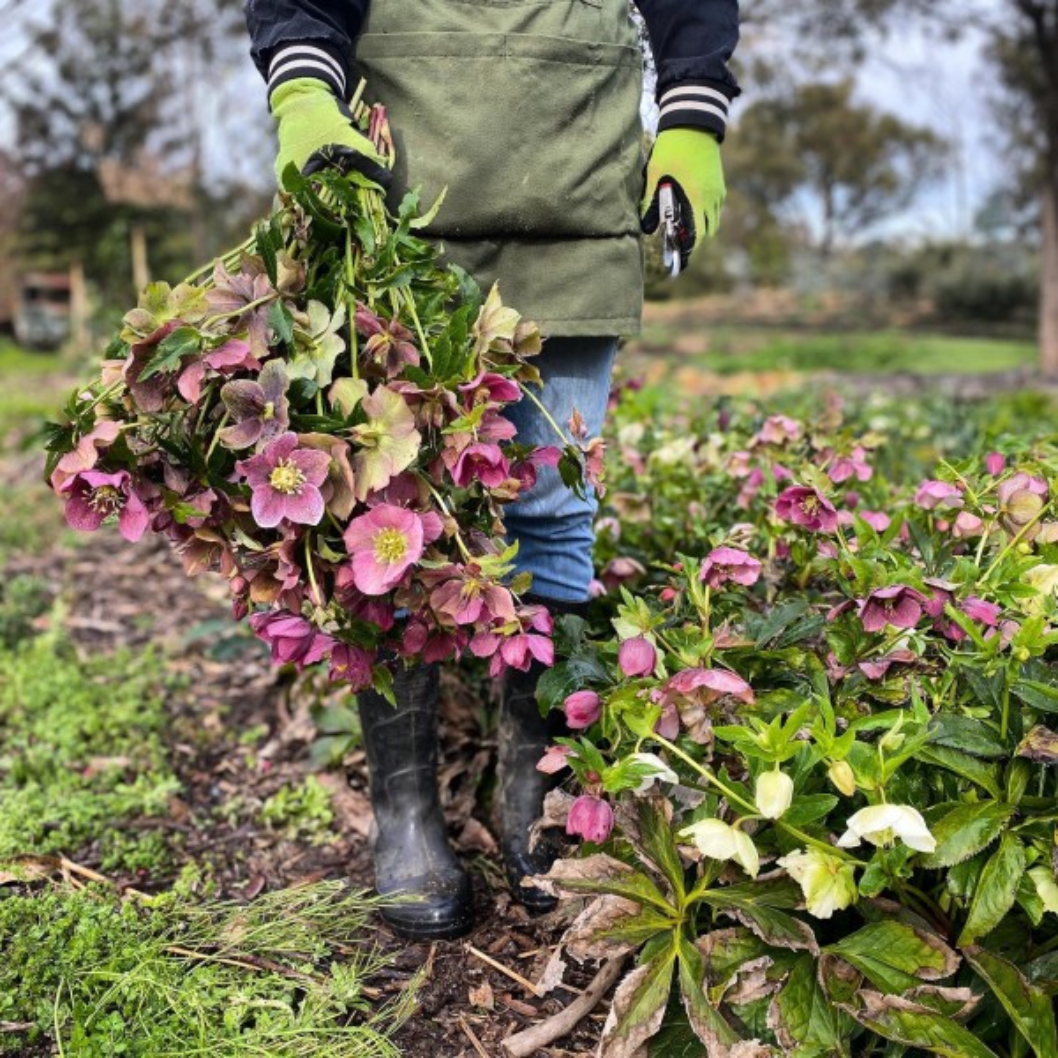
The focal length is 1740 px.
So is the green gardening glove at (686, 186) further from the camera than 1 m, would you say? (Y/N)
Y.
Where along the depth axis is the black rubber boot at (524, 773), counting from the camera?
Roughly 2.02 m.
From the black rubber boot at (524, 773), how far is the pruning shears at (670, 230)?
Roughly 0.65 m.
Ranking the bouquet of hellebores and the pruning shears by distance from the camera, which comes out farther?
The pruning shears.
How far is the bouquet of hellebores at (328, 434) away from the glove with black grip at (320, 133)?
Roughly 0.34 m.
does the camera sit more than 3.4 m from the point at (425, 321)
(Y/N)
N.
